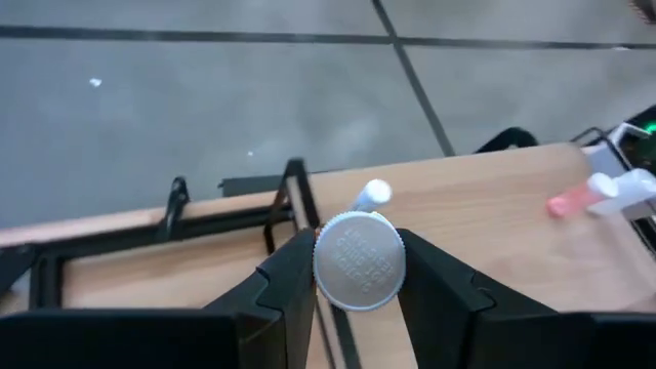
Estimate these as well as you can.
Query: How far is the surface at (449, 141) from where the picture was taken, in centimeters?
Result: 180 cm.
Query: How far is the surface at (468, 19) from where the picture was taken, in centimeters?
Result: 242 cm.
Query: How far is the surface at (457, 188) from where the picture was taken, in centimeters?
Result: 35 cm.
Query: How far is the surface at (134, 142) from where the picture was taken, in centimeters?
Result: 136 cm.
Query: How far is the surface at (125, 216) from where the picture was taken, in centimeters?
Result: 39 cm.
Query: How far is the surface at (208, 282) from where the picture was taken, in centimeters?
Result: 39 cm.
